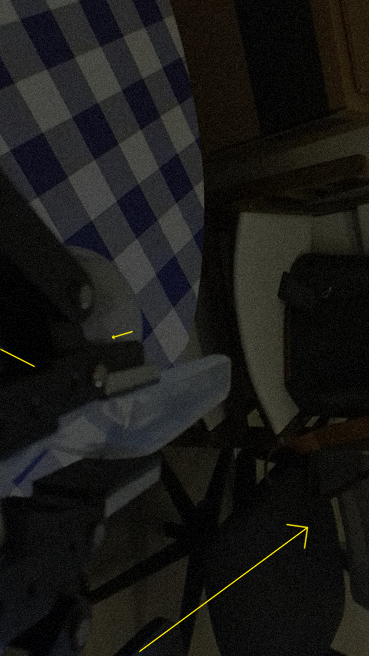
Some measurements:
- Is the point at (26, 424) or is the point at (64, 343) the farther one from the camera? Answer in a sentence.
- The point at (64, 343) is further.
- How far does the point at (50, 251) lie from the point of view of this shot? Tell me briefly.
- Close to 109 millimeters.
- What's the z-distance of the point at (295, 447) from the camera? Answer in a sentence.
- The point at (295, 447) sits about 1160 millimeters away.
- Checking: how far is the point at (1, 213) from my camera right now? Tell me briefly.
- Roughly 96 millimeters from the viewpoint.
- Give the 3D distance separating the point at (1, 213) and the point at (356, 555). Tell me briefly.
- ~1539 millimeters
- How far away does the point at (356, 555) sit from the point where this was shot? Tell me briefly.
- 1421 millimeters, roughly.
